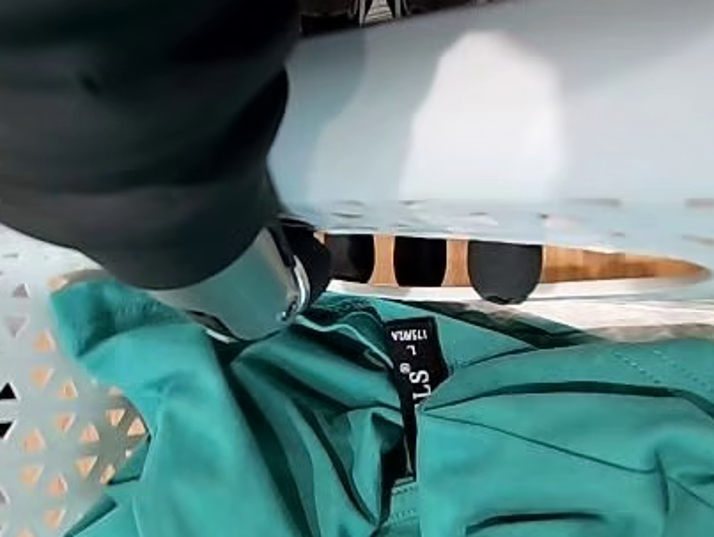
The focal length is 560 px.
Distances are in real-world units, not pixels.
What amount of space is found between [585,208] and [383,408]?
15.2 centimetres

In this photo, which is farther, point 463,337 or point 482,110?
point 463,337

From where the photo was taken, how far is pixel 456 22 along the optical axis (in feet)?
0.22

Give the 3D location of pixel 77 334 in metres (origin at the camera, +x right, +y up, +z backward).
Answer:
(-0.094, -0.022, -0.193)

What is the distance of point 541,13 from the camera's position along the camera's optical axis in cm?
6.4

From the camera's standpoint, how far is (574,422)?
0.584 feet

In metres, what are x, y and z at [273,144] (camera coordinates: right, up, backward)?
(-0.011, 0.017, -0.078)

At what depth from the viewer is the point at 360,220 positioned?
0.317 ft

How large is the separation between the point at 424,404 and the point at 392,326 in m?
0.03

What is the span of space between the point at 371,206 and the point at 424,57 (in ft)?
0.08

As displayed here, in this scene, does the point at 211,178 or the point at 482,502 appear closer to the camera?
the point at 211,178

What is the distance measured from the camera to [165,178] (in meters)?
0.06

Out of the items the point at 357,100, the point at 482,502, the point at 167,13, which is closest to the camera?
the point at 167,13

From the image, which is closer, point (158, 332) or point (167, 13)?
point (167, 13)

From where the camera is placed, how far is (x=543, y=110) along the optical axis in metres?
0.07

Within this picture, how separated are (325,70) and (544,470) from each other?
0.15 m

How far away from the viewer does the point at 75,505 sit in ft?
0.62

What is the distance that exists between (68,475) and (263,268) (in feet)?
0.48

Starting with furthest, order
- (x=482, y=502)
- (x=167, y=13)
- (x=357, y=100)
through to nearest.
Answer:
(x=482, y=502)
(x=357, y=100)
(x=167, y=13)

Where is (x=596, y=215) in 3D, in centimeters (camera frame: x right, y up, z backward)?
(3.3, 0.7, -7.7)

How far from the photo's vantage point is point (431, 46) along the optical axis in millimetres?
70

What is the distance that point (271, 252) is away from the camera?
0.307 feet
